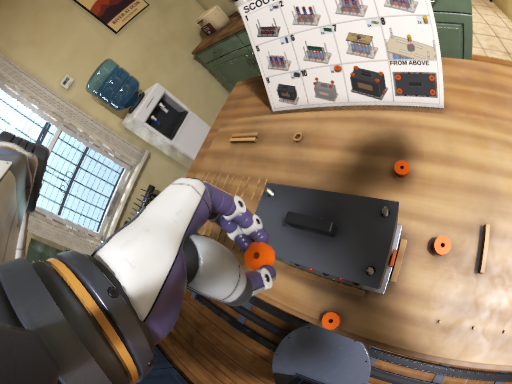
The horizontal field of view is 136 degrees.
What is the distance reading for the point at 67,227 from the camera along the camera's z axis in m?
1.130

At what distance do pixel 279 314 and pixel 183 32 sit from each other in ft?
7.877

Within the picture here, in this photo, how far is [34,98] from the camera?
78.3 cm

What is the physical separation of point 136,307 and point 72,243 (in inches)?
68.42

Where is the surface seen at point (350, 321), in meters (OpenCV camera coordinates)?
(0.136, 0.187, 0.251)

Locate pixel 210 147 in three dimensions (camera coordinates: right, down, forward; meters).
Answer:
(-0.137, -0.134, 0.632)

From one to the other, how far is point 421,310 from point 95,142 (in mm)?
1811

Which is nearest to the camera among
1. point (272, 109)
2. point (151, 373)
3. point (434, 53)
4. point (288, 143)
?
point (434, 53)

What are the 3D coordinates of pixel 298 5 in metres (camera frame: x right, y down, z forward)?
(0.089, -0.392, 0.328)

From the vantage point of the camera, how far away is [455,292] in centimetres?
18.0

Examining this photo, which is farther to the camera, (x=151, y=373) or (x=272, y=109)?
(x=151, y=373)

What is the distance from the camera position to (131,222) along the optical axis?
0.292 ft

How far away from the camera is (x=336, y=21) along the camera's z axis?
1.026ft

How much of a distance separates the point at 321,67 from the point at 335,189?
0.883ft

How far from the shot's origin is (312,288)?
0.307 metres

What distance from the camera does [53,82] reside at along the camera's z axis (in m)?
0.877

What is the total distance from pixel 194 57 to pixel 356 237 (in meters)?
2.139

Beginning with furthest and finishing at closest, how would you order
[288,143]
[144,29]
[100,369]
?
[144,29]
[288,143]
[100,369]

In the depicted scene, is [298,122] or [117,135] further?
[117,135]

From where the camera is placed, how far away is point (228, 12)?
1.639 meters

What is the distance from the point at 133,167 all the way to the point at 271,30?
150.7cm

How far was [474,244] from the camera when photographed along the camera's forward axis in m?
0.186

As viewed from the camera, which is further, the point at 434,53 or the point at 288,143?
the point at 288,143
